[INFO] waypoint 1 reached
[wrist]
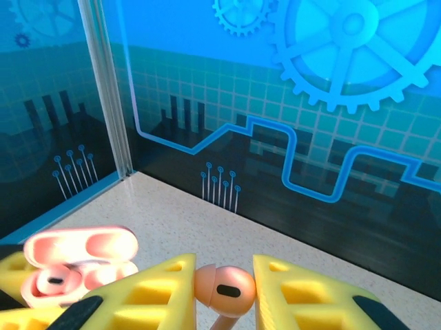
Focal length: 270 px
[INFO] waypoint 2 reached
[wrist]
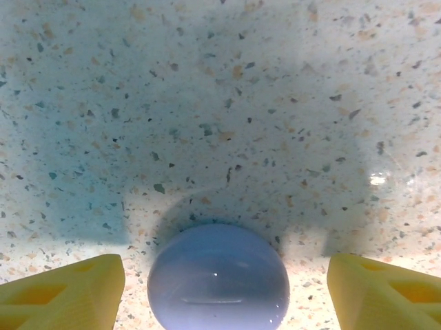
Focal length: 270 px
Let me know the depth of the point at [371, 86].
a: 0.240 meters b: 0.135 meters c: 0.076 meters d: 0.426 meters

c: 0.076 meters

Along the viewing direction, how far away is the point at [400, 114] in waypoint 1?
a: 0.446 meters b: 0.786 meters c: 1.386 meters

a: 0.446 meters

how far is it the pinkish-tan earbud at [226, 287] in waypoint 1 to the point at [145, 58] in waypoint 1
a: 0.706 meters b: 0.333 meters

a: 0.706 meters

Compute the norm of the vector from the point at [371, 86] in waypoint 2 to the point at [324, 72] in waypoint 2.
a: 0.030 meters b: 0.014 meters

b: 0.014 meters

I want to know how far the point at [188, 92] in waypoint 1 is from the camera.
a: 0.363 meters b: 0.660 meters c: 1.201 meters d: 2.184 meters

b: 0.660 meters

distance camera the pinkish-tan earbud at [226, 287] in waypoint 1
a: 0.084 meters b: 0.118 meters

a: 0.084 meters

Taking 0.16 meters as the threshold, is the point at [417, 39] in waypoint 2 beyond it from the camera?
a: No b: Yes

a: No

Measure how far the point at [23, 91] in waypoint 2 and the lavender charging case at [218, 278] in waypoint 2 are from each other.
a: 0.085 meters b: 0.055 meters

a: 0.085 meters

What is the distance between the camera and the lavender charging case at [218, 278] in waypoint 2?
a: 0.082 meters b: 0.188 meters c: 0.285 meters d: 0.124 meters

a: 0.082 meters

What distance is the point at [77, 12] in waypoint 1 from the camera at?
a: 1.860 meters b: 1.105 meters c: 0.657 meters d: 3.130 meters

c: 0.657 meters

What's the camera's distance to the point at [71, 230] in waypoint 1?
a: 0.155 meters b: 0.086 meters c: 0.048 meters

a: 0.155 meters

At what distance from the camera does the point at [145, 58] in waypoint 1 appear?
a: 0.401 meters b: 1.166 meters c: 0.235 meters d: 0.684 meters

d: 0.684 meters

